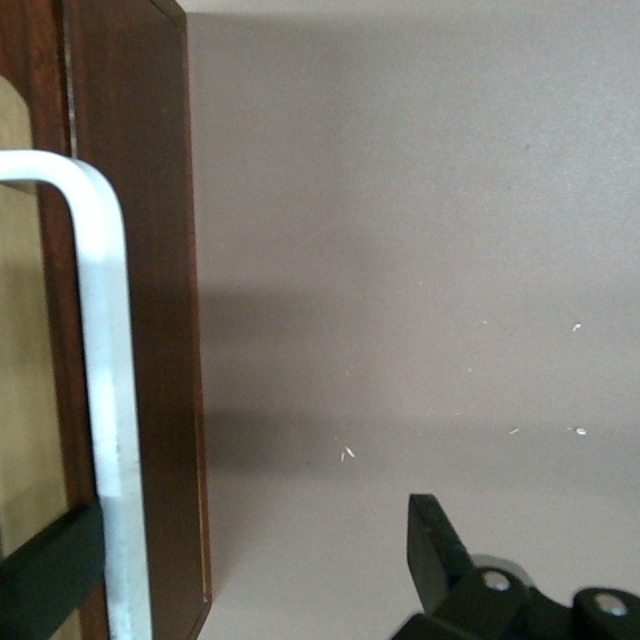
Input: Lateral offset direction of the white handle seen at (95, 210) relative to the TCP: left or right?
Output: left
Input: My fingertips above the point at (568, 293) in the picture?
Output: no
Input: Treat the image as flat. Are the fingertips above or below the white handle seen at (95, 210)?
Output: below
